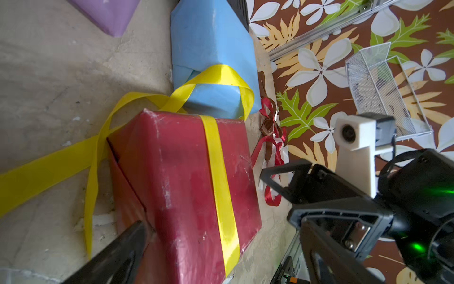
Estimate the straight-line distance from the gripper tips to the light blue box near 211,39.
Around 183 millimetres.
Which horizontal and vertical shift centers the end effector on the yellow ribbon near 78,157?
Left: 117 millimetres and up: 20 millimetres.
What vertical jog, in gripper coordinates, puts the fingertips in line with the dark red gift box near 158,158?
Up: 34 millimetres.
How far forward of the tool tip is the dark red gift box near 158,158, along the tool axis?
Around 22 millimetres.
